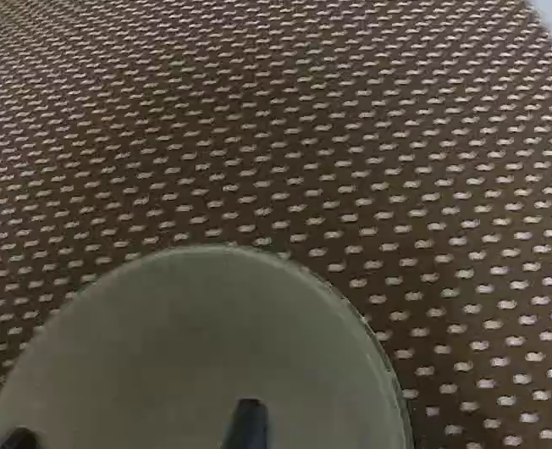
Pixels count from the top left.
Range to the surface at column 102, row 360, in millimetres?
approximately 144 mm
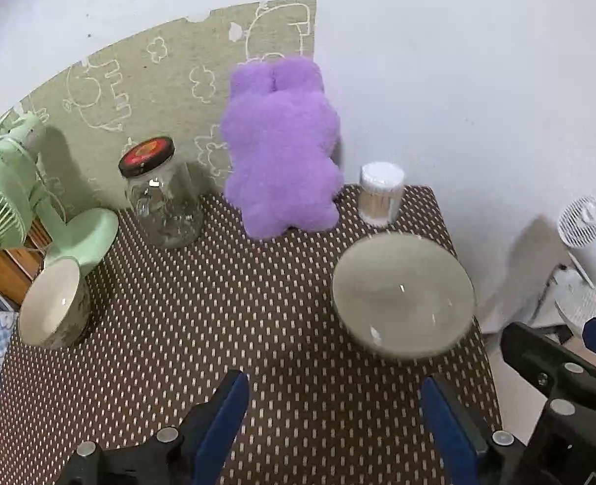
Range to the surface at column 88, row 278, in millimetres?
approximately 380 mm
